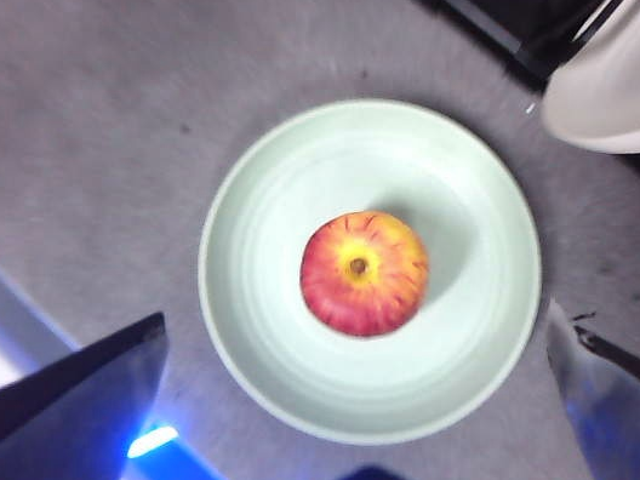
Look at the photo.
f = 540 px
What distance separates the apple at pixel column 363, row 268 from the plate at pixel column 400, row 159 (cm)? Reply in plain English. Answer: Roughly 9.2 centimeters in a straight line.
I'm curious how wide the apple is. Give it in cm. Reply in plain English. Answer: 6.5 centimeters, roughly.
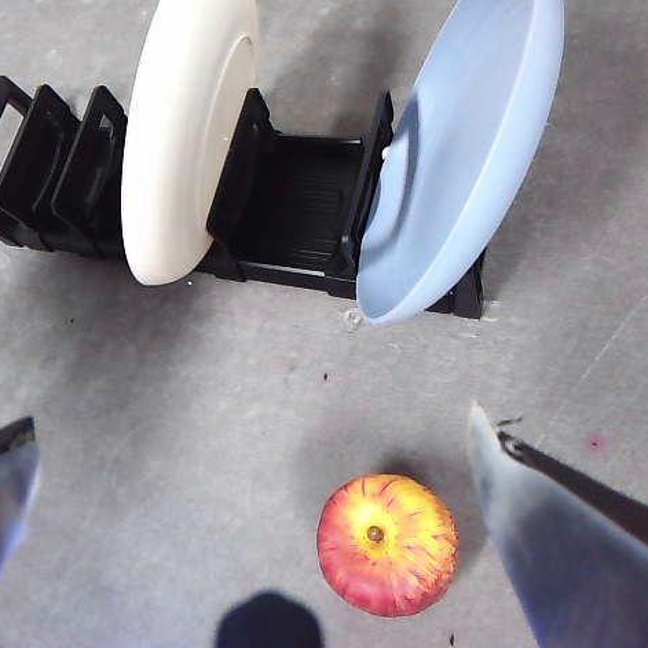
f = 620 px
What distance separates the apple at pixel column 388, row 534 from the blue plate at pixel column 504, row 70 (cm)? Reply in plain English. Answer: Roughly 22.0 centimeters in a straight line.
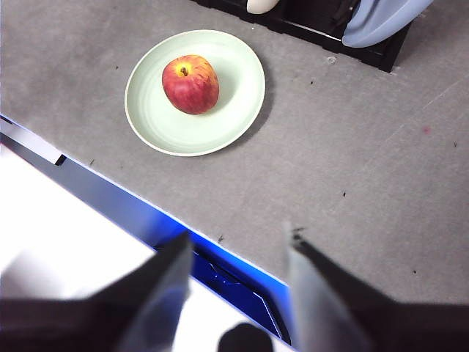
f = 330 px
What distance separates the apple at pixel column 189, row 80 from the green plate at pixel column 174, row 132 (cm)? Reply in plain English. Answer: Roughly 8.4 centimeters in a straight line.
